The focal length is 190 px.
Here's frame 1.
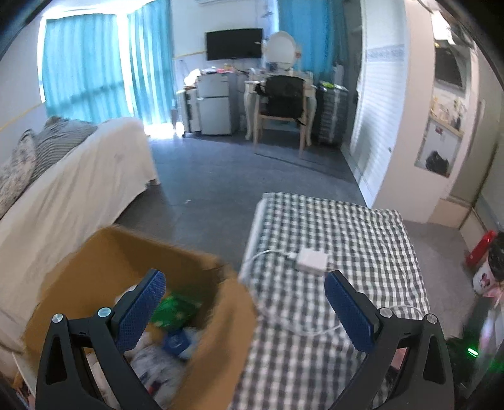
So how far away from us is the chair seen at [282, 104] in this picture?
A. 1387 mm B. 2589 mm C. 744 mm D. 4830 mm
A
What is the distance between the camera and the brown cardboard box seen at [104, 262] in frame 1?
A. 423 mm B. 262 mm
B
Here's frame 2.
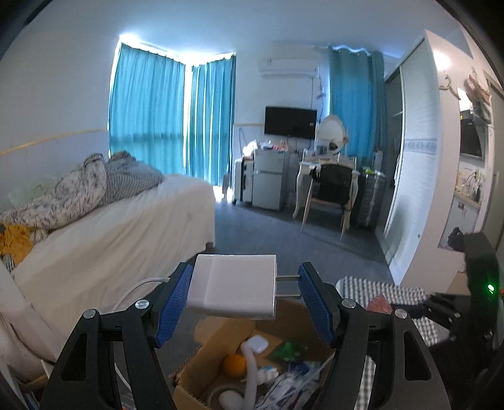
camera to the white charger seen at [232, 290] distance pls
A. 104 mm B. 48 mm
A
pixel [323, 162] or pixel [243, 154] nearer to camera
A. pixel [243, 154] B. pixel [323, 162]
B
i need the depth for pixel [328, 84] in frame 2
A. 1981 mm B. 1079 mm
A
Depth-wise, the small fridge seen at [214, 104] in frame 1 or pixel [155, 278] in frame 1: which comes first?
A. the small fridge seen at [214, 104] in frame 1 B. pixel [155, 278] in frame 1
B
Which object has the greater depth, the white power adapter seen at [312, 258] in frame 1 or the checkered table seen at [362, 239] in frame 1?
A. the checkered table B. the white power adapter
A
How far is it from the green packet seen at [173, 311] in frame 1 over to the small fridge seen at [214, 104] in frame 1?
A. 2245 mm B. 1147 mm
A
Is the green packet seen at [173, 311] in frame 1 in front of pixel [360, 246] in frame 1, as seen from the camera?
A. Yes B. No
A
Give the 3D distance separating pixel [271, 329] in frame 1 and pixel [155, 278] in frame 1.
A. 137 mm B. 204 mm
B
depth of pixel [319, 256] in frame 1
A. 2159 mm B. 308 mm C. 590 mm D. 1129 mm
B
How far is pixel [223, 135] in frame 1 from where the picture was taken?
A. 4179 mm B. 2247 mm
B
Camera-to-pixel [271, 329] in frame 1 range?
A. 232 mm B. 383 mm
A
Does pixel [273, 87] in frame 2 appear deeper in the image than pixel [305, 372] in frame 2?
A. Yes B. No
A
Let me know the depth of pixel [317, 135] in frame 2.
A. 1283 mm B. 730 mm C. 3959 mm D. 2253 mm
D
